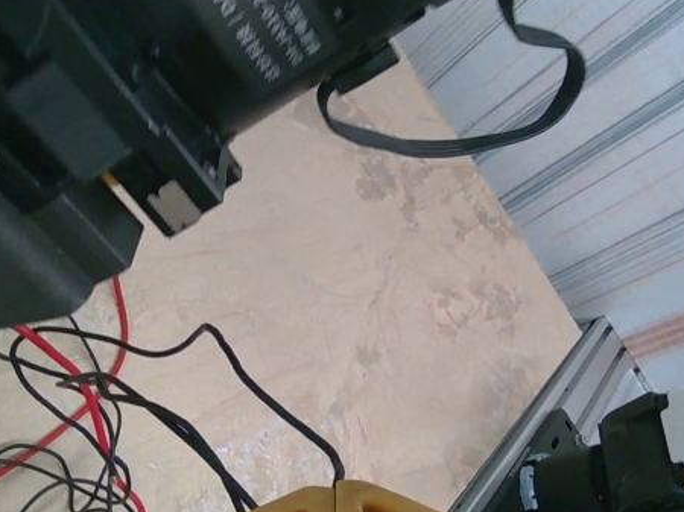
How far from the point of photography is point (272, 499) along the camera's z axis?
327mm

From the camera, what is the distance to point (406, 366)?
1.479 ft

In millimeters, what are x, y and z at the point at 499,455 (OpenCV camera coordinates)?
(127, 161, 473)

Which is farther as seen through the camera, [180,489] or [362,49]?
[180,489]

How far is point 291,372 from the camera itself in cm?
37.7

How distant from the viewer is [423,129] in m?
0.64

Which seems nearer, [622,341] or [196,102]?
[196,102]

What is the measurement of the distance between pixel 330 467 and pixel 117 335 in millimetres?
153

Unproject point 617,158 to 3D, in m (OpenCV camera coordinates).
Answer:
(0.304, -0.107, 0.665)

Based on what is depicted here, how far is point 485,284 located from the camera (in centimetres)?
57.9

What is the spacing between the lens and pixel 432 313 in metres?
0.50

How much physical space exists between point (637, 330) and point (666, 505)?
370 mm

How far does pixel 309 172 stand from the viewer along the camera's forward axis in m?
0.48

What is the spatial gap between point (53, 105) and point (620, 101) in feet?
2.18

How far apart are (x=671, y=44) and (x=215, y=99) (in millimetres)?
627

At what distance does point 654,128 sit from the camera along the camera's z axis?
2.090ft

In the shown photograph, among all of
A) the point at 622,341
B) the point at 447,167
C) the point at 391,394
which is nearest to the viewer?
the point at 391,394
